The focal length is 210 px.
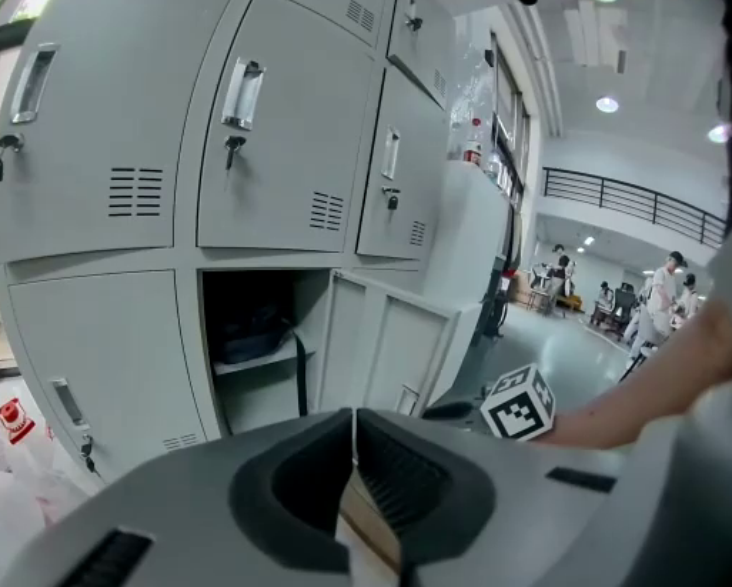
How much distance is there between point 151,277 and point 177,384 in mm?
184

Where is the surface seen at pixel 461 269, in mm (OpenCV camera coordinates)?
(338, -87, 731)

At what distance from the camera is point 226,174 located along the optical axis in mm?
237

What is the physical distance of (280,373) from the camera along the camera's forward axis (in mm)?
670

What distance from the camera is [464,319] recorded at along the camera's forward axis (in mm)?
843

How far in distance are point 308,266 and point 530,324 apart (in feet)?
11.940

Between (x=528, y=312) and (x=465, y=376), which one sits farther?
(x=528, y=312)

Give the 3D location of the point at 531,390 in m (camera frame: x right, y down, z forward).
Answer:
(0.193, 0.109, 0.204)

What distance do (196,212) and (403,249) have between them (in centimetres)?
45.1

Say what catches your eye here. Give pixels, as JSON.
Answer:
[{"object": "open door", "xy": [384, 342]}]

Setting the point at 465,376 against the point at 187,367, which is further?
the point at 465,376

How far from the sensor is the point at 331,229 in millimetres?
390

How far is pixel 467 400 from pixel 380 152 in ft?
1.622

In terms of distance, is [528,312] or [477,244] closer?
[477,244]

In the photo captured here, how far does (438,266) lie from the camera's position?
684mm

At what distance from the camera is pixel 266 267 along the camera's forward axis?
1.091 ft

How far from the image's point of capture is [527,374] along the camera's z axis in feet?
0.759

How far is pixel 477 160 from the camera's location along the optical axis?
2.203ft
